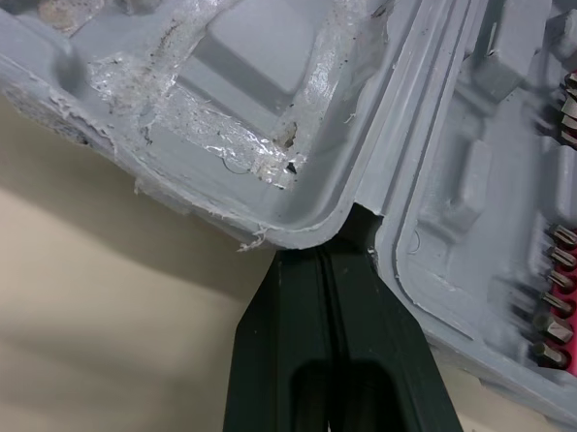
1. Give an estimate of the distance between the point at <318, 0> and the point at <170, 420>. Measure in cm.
12.8 cm
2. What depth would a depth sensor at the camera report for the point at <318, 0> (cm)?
12.3 cm
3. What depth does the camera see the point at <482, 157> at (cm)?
12.2 cm
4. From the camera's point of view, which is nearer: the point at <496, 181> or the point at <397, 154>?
the point at <397, 154>
